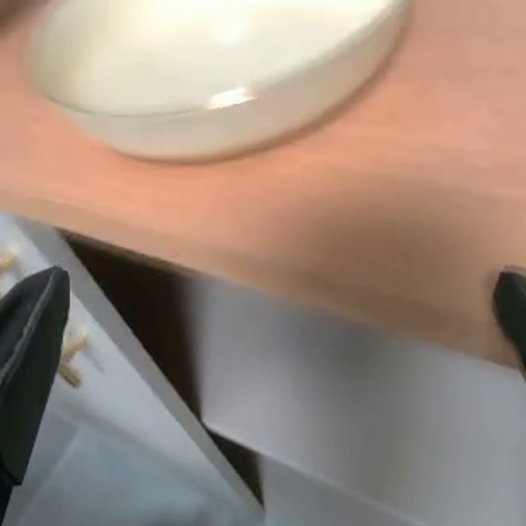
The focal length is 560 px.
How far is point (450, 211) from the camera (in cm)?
15.0
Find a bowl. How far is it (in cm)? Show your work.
Position in the image: (188, 77)
Endpoints: (31, 77), (370, 77)
Size in the image = 370 - 31 = 339 px
Physical size ≈ 11.9 cm
Depth = focal length × physical size / size in the image = 560 × 11.9 / 339 = 19.7 cm
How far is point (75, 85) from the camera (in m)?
0.217
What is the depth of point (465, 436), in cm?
47.7
